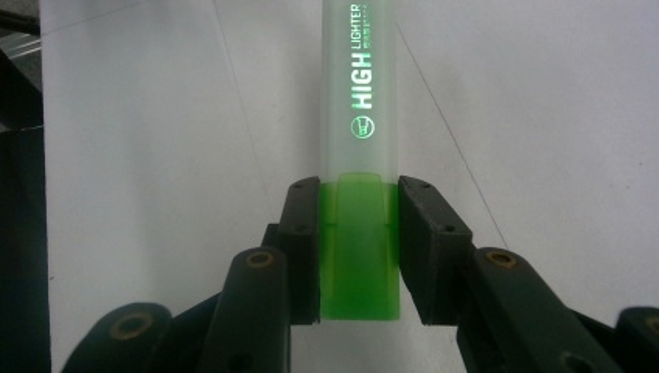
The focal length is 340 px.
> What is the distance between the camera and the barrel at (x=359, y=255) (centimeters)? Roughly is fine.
It's 8 centimeters away.
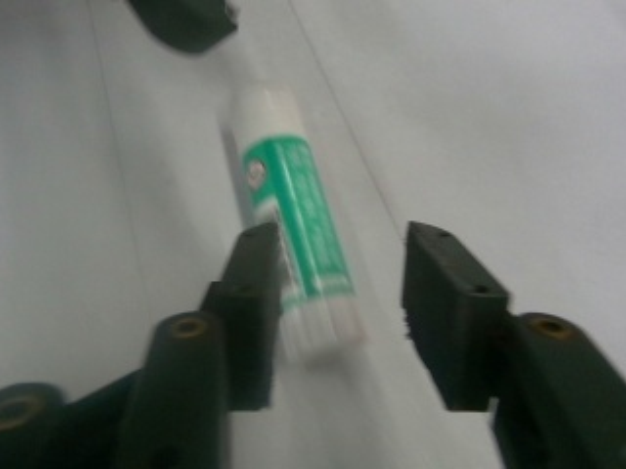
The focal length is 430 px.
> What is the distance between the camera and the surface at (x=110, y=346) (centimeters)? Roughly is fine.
It's 14 centimeters away.
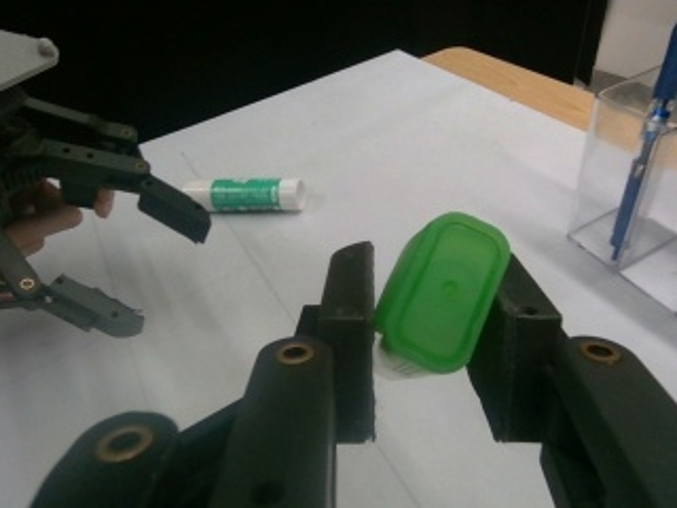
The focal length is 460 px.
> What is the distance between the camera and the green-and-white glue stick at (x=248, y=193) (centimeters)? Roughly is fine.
It's 36 centimeters away.
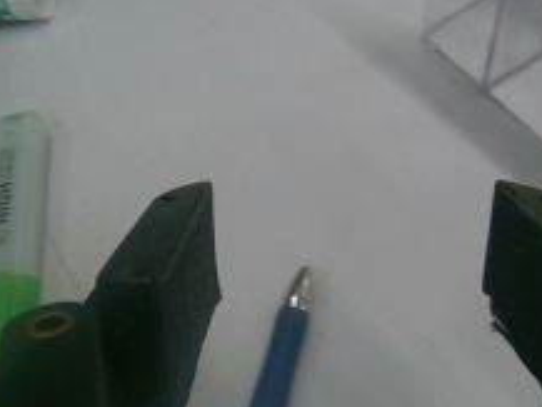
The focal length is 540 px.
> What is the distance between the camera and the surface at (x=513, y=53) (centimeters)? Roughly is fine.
It's 19 centimeters away.
